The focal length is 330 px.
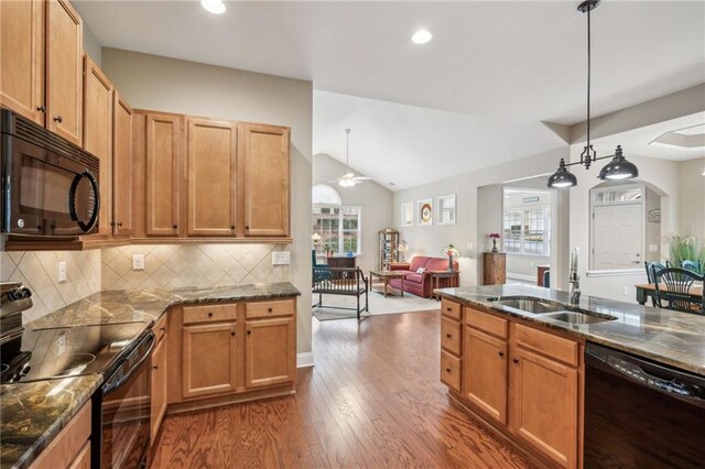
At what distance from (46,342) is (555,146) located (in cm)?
626

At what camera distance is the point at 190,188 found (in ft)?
9.25

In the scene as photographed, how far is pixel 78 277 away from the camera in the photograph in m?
2.43

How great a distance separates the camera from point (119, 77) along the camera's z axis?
2924mm

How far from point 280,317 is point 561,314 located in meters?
2.15

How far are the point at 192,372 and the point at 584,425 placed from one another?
2.61 metres

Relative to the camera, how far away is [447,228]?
8305 millimetres

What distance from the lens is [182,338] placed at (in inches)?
99.6

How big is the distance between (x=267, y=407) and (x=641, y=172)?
6827mm

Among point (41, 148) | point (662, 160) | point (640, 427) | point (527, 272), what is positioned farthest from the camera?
point (527, 272)

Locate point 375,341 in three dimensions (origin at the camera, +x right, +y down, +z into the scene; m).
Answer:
(0.31, 1.46, 4.46)

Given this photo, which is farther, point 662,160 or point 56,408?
point 662,160

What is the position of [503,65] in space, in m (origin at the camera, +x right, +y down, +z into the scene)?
(1.44, -1.61, 3.12)

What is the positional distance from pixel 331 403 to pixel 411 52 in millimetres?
3129

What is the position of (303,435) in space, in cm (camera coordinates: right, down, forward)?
(-35, 145, 237)

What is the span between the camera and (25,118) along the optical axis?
3.93ft

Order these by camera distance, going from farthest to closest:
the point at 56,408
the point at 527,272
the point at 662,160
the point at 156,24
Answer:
1. the point at 527,272
2. the point at 662,160
3. the point at 156,24
4. the point at 56,408

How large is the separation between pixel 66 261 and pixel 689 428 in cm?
355

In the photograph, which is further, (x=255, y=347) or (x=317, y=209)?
(x=317, y=209)

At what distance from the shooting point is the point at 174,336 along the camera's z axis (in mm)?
2516

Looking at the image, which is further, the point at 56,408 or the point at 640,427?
the point at 640,427

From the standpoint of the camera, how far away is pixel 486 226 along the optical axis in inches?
291

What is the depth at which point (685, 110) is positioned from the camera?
11.6 ft
